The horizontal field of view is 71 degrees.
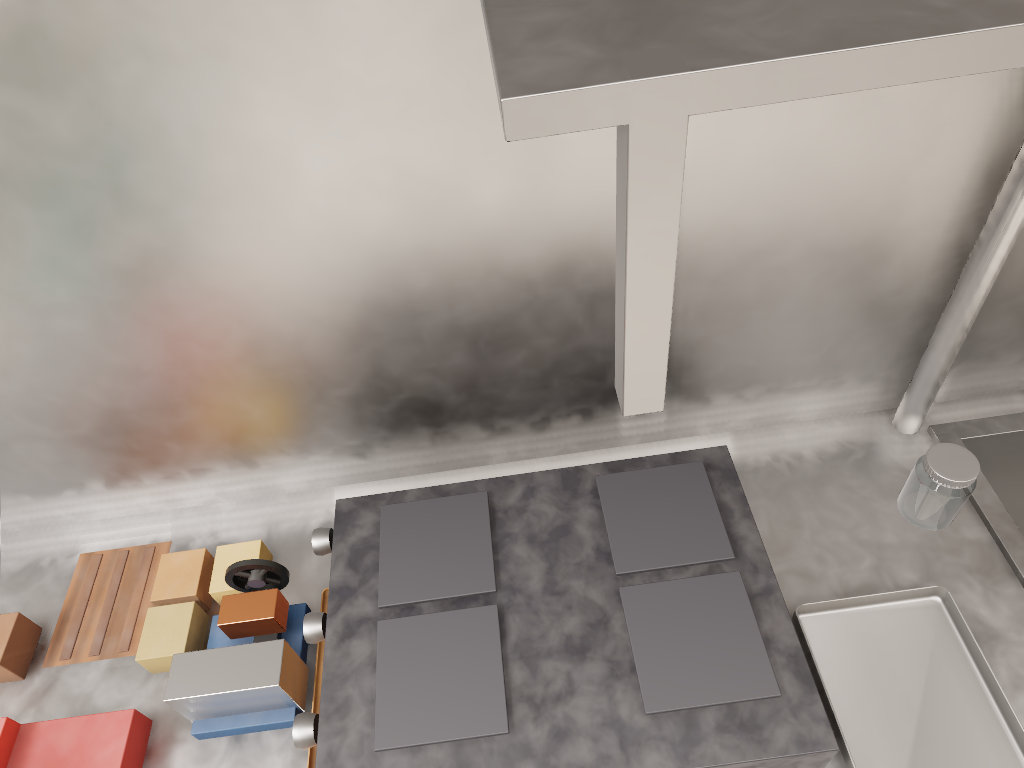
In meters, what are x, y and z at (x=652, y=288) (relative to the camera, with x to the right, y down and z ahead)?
(0.111, -0.075, 0.572)

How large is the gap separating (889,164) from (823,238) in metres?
0.130

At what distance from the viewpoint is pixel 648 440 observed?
139.6 cm

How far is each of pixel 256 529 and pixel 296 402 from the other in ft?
0.998

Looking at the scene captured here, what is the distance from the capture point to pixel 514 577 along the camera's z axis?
110.2 centimetres

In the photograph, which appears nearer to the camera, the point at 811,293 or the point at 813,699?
the point at 813,699

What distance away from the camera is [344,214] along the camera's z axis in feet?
3.143

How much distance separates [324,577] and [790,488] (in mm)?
848

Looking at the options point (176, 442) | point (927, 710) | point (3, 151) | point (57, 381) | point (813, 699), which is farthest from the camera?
point (176, 442)

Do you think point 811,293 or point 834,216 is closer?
point 834,216

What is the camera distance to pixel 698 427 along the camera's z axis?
1381 mm

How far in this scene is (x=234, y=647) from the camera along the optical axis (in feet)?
3.555

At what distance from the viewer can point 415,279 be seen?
105.0cm

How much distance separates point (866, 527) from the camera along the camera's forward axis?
1.238 m

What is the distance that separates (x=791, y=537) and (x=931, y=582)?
0.217 m

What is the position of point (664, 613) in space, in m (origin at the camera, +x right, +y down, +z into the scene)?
(0.218, 0.327, 1.033)

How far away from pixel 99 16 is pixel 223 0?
0.427 feet

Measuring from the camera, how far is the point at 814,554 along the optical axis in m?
1.215

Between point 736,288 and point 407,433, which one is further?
point 407,433

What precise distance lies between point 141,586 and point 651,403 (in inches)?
42.06

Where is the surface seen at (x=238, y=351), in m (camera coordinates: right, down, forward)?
(-0.423, -0.050, 1.121)

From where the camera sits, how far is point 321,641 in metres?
1.195

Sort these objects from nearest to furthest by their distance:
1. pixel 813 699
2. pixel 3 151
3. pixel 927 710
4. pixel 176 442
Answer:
pixel 3 151, pixel 813 699, pixel 927 710, pixel 176 442
